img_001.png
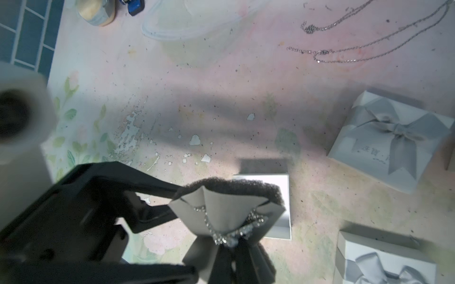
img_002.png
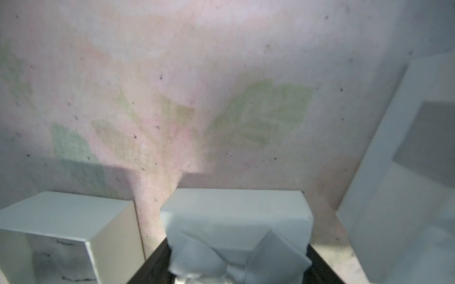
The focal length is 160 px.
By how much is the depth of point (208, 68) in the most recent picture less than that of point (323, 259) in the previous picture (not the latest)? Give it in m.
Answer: 0.122 m
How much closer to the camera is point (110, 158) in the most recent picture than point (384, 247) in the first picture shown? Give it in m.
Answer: 0.067 m
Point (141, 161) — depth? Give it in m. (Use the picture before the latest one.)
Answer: 0.306 m
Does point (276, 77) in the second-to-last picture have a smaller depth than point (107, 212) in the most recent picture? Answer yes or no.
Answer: no
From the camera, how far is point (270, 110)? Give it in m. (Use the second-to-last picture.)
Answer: 0.231 m
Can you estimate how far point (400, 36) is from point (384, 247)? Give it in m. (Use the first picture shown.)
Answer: 0.226 m
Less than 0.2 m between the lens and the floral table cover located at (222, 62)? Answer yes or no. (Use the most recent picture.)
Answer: yes
